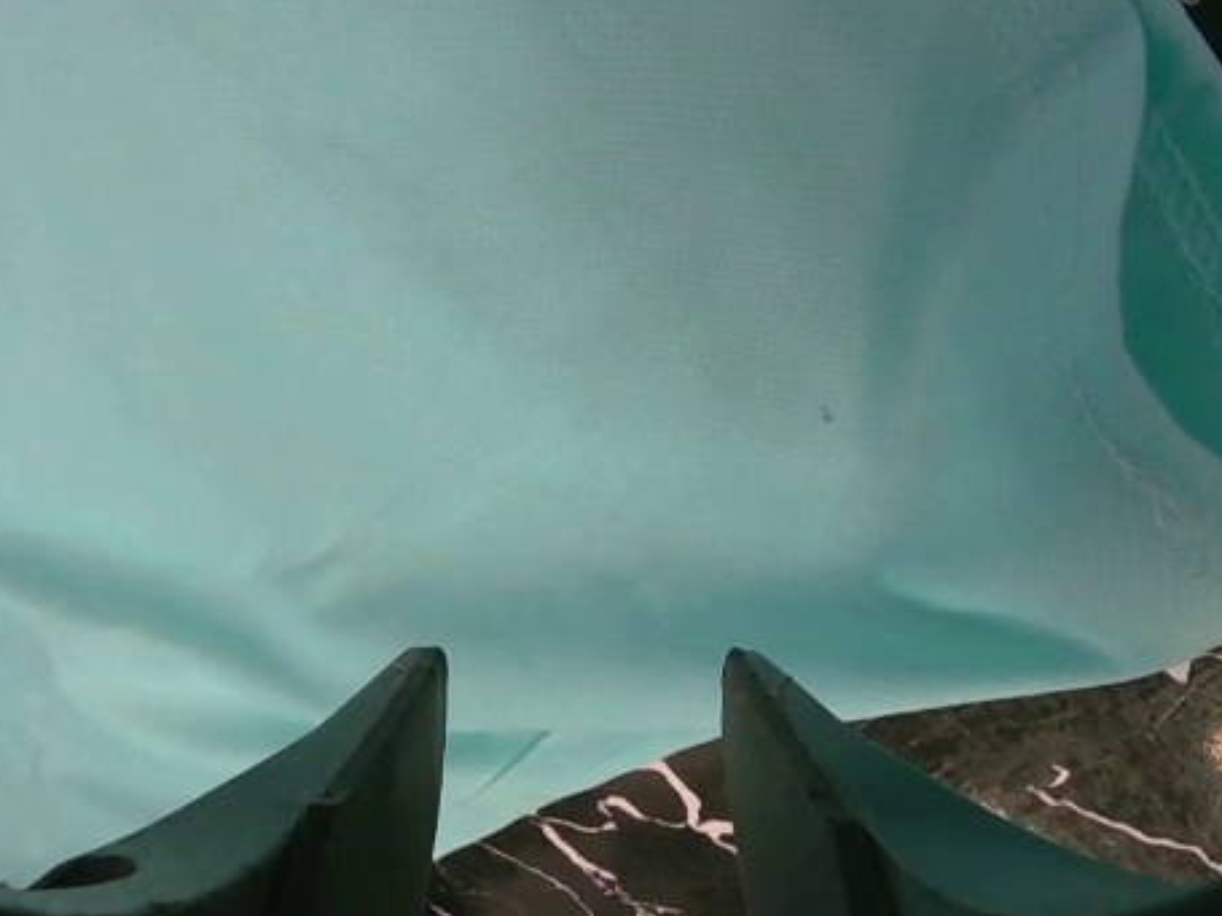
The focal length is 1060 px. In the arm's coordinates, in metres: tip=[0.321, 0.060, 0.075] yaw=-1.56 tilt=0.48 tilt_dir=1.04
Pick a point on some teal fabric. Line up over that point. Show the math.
Teal fabric: at (611, 283)
Going straight down, the gripper lands at: (723, 457)
Error right in the image ≈ -0.023 m
Error up in the image ≈ 0.031 m
Image right, in the arm's axes = (cos(yaw), sin(yaw)) = (cos(-1.56), sin(-1.56)) = (0.011, -1.000)
Image up, in the arm's axes = (-sin(yaw), cos(yaw)) = (1.000, 0.011)
Move = error right × image right + error up × image up = -0.023 × (0.011, -1.000) + 0.031 × (1.000, 0.011) = (0.031, 0.023) m
Target = tip + move = (0.321, 0.060) + (0.031, 0.023) = (0.352, 0.083) m
Length of the move = √(0.031² + 0.023²) = 0.039 m
Lined up before moving (within 0.02 m)? 0.039 ≥ 0.02, so no
